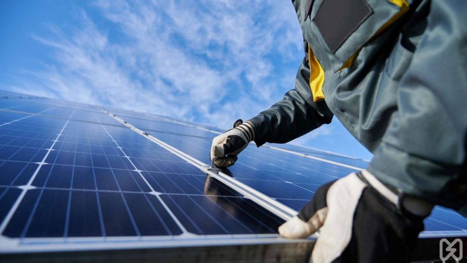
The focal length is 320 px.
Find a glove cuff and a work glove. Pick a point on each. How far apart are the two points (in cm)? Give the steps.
Glove cuff: at (399, 197), depth ≈ 39.4 cm
Work glove: at (360, 221), depth ≈ 40.7 cm
Difference in the image plane ≈ 5.4 cm
Depth difference = 40.7 − 39.4 = 1.3 cm
Straight-line distance = √(difference in the image plane² + depth difference²) = √(5.4² + 1.3²) = 5.6 cm
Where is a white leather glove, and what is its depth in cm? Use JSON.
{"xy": [231, 144], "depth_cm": 82.1}
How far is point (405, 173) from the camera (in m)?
0.39
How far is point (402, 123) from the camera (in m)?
0.40
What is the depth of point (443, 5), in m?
0.40
